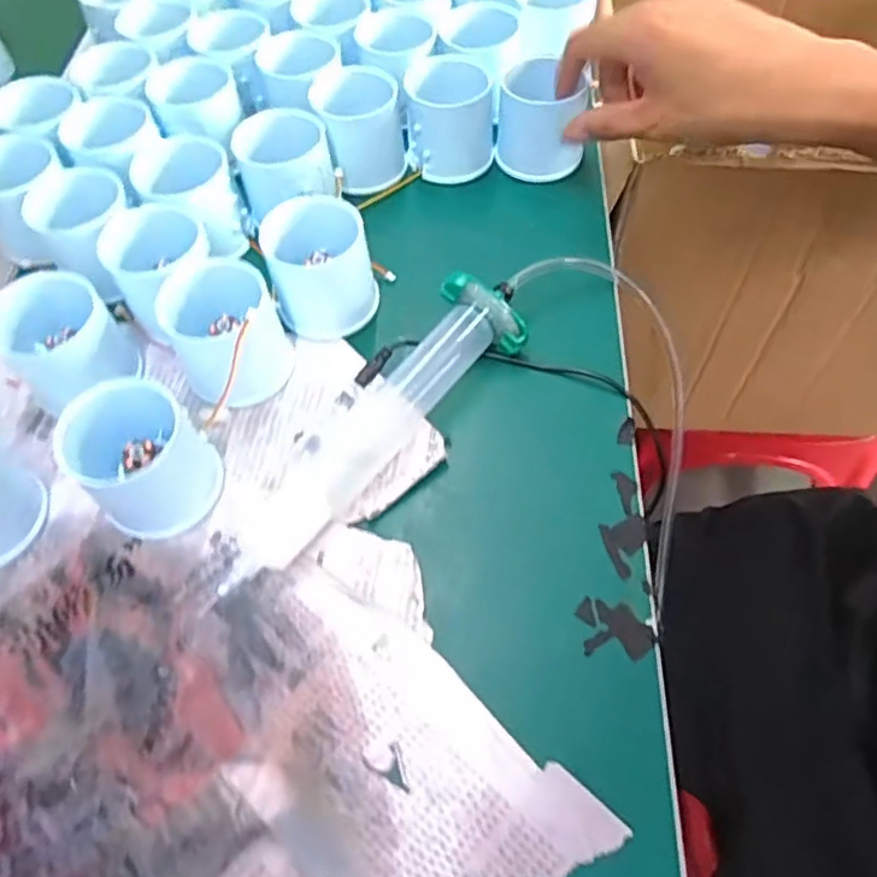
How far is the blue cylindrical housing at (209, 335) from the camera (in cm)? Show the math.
Endpoints: (193, 262), (255, 405)
True size ~ 7.7 cm
Size in pixels = sqrt((255 - 193)**2 + (405 - 262)**2) = 156 px
Focal length ~ 690 px
Depth = focal length * true size / size in pixels = 690 * 7.7 / 156 = 34.1 cm
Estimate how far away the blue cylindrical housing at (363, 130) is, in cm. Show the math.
Endpoints: (357, 65), (357, 196)
True size ~ 8.0 cm
Size in pixels = 196 - 65 = 131 px
Depth = focal length * true size / size in pixels = 690 * 8.0 / 131 = 42.1 cm
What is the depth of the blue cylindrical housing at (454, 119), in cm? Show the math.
Endpoints: (448, 55), (448, 185)
True size ~ 8.0 cm
Size in pixels = 185 - 55 = 130 px
Depth = focal length * true size / size in pixels = 690 * 8.0 / 130 = 42.5 cm
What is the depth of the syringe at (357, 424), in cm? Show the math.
Endpoints: (499, 290), (219, 594)
True size ~ 19.4 cm
Size in pixels = sqrt((499 - 219)**2 + (594 - 290)**2) = 413 px
Depth = focal length * true size / size in pixels = 690 * 19.4 / 413 = 32.4 cm
